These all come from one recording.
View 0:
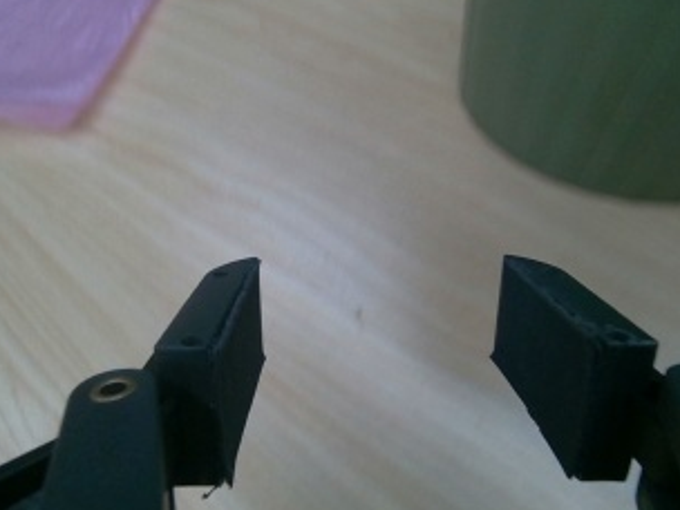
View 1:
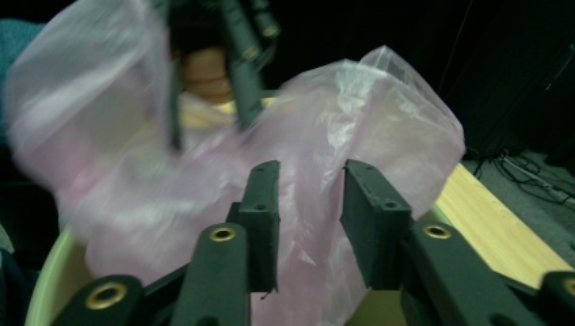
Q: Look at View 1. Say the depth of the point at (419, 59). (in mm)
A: 1560
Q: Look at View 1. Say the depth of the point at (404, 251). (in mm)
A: 72
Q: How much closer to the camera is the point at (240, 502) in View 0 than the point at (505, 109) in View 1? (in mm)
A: 1299
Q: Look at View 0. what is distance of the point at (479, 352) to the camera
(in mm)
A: 184
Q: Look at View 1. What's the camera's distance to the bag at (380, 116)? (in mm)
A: 146
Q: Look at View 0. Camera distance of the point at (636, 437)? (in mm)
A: 70
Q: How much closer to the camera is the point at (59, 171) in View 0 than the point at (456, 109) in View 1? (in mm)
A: 1365
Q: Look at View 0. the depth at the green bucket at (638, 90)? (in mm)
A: 179
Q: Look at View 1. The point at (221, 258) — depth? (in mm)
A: 61
